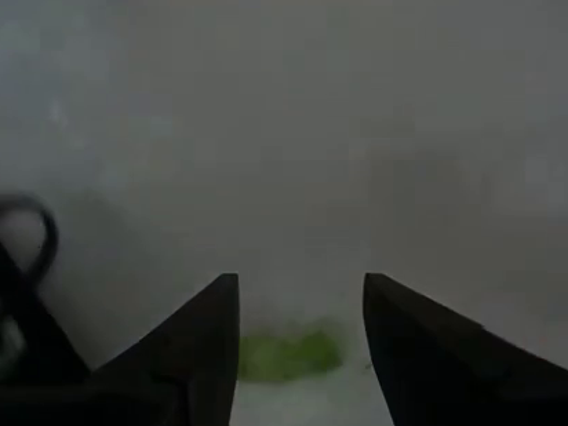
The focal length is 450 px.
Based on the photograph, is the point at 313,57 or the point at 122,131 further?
the point at 122,131

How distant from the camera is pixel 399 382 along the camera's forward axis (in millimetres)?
84

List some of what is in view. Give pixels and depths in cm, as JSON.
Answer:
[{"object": "green sweet", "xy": [288, 352], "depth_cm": 17.6}]

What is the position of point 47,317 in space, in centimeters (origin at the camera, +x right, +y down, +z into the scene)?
(-11.1, 4.9, 20.3)

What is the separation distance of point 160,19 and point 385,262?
0.132 metres

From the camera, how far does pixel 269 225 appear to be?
17.5cm

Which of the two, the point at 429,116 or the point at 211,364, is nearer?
the point at 211,364

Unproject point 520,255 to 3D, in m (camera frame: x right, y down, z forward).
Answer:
(0.079, 0.014, 0.153)

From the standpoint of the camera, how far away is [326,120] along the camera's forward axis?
166mm

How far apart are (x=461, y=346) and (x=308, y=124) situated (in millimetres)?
114

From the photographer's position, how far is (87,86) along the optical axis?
0.627 ft

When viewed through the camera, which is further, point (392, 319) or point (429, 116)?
point (429, 116)

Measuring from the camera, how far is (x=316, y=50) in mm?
165

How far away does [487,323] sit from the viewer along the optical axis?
0.516ft

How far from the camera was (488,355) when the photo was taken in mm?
66

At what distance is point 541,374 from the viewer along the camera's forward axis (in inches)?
2.38

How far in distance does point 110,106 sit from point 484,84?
14.7 cm

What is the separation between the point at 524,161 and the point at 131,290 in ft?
0.528
